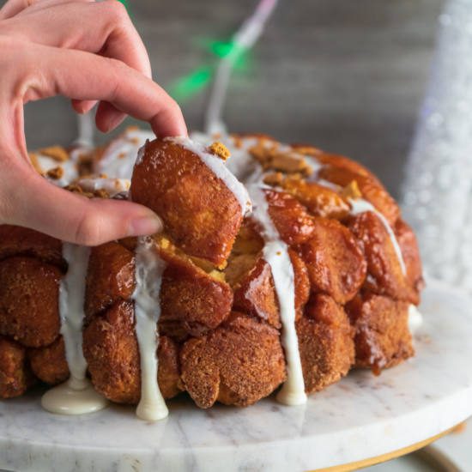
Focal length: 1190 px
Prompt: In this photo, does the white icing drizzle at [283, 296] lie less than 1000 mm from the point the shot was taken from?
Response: yep

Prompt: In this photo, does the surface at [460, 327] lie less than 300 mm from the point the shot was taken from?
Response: nope

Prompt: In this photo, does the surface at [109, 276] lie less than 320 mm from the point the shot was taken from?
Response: nope

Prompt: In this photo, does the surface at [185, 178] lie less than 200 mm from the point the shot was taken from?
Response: nope

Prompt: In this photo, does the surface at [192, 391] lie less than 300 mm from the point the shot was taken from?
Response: nope

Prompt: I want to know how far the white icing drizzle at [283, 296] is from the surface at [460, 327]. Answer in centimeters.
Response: around 12.0 cm

